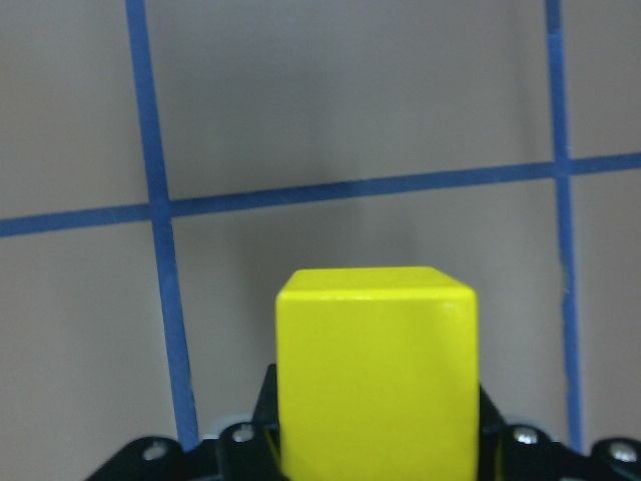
> Where along the depth axis is the surface at (464, 278), counting from the camera? Tell me briefly.
The surface at (464, 278) sits about 28.9 centimetres away.
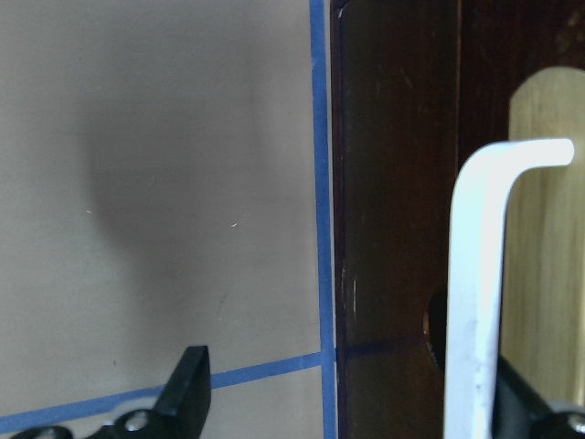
> Where along the depth axis is the surface at (77, 79), counting from the camera? Tell me briefly.
The surface at (77, 79) sits about 23.7 centimetres away.
